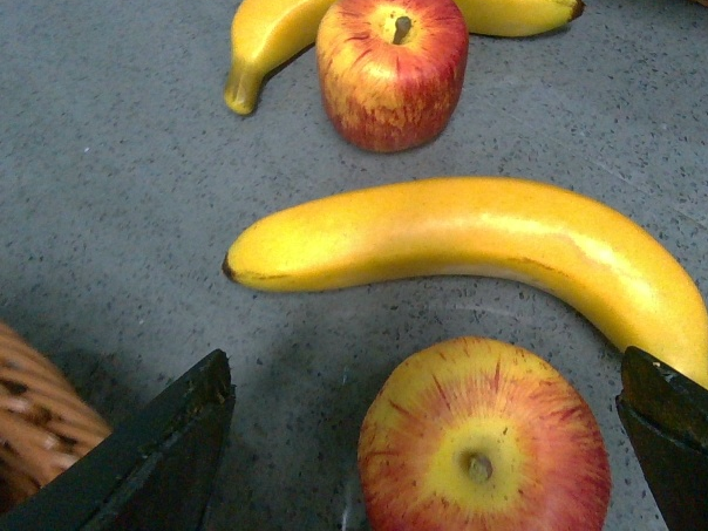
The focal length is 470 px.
To slide the wicker basket @ column 50, row 428 toward the centre of the photo, which side of it should you push on, left or right? -> left
A gripper heading camera-left to come level with the banana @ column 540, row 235 halts here. Which error is this, stopped short or overshot? -> overshot
Which has less clearance from the photo's top edge, the banana or the apple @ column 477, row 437? -> the banana
Which of the banana or the apple has the larger y coordinate if y increases downward in the image? -> the apple
